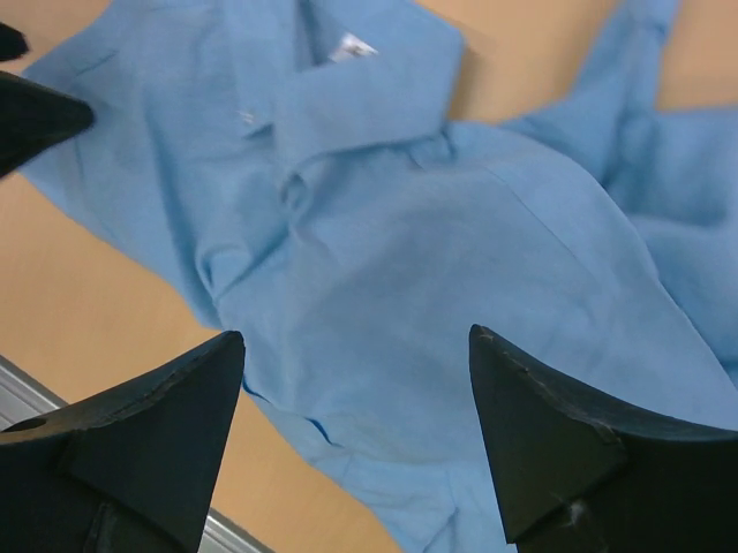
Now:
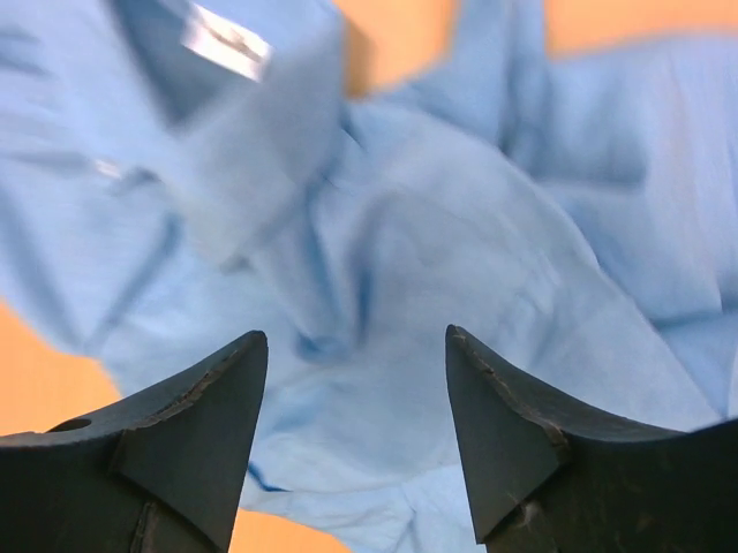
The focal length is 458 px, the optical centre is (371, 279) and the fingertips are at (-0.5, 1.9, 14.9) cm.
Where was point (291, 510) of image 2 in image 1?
[346, 477]
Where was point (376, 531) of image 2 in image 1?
[418, 519]
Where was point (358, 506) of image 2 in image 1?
[405, 487]
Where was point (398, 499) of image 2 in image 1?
[443, 489]
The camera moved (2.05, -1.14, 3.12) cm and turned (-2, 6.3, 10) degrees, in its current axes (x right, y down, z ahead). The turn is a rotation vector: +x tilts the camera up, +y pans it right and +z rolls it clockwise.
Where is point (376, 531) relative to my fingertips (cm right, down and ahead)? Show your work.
In image 1: (418, 519)
Lens distortion: small
With the camera's turn undone = (418, 519) rotated by (2, -6.3, -10) degrees = (406, 490)
Shift in y = 490 − 531 = -41 px
Pixels from centre = 490 − 279 = 211 px
Depth = (focal length × move down − pixels from centre × move ahead) / shift = (458 × (-1.14) − 211 × 3.12) / (-41) = (-522.12 − 658.32) / (-41) = -1180.44 / (-41) = 28.8 cm
Right of the camera ≈ 0.3 cm
Down from the camera ≈ 16.0 cm
Offset = (right, down, depth) − fingertips = (0.3, 16.0, 28.8) − (-0.5, 1.9, 14.9) = (0.8, 14.1, 13.9) cm
Between the fingers? no
